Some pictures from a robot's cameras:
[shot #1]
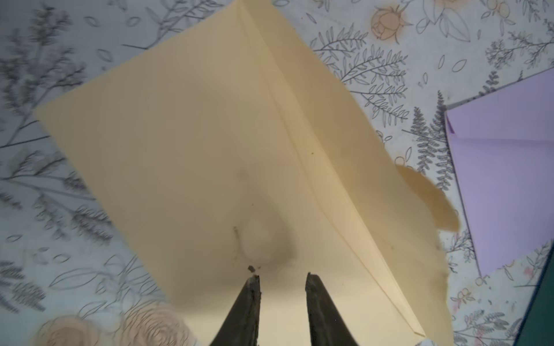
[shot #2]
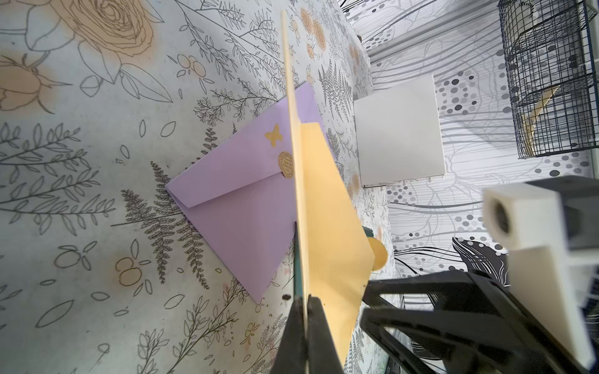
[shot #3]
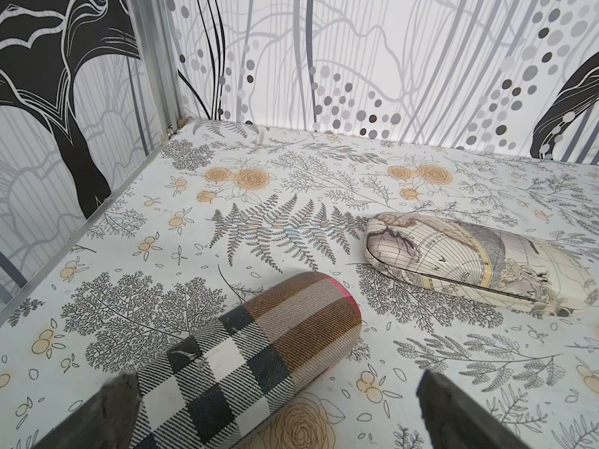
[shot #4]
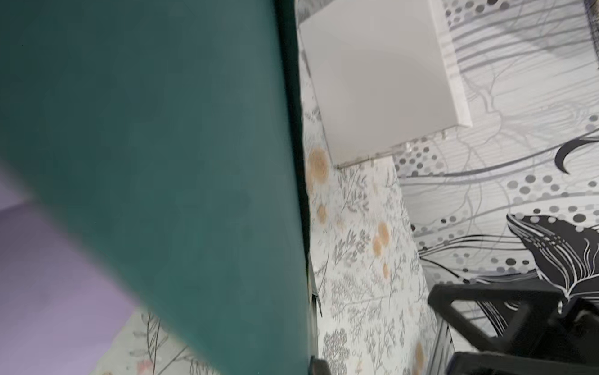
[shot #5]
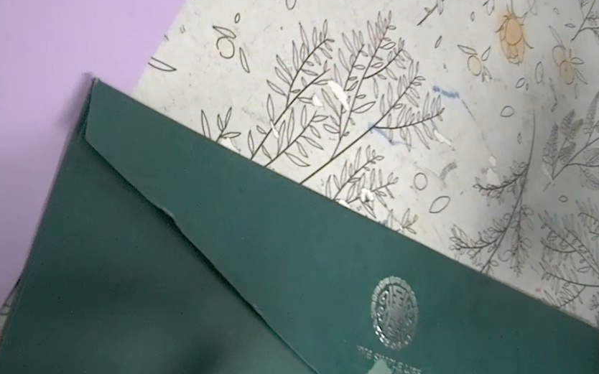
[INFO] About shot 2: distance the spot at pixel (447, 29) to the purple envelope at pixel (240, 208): 0.751 meters
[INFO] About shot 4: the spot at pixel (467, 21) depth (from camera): 0.544 meters
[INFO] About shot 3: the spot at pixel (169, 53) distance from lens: 0.407 meters
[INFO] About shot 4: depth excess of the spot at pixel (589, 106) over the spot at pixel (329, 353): 0.179 meters
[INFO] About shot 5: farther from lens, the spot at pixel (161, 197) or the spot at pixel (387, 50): The spot at pixel (387, 50)
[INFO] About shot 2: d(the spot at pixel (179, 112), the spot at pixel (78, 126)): 0.048 meters
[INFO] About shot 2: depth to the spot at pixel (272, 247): 0.189 meters
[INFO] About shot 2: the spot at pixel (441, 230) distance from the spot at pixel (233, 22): 0.709 meters
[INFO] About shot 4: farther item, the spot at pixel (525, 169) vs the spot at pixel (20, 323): The spot at pixel (525, 169)
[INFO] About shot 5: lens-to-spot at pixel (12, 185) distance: 0.094 meters
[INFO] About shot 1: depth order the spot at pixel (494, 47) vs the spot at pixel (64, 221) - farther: The spot at pixel (494, 47)
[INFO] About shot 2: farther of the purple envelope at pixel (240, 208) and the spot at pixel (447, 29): The spot at pixel (447, 29)
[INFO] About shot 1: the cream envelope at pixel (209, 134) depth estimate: 0.103 meters
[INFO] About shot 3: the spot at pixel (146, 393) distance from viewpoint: 0.143 meters
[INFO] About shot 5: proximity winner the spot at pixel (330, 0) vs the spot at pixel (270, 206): The spot at pixel (270, 206)
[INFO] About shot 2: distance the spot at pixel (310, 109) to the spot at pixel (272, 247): 0.174 meters
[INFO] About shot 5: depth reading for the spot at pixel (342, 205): 0.157 meters
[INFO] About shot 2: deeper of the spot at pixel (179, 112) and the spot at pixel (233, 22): The spot at pixel (233, 22)
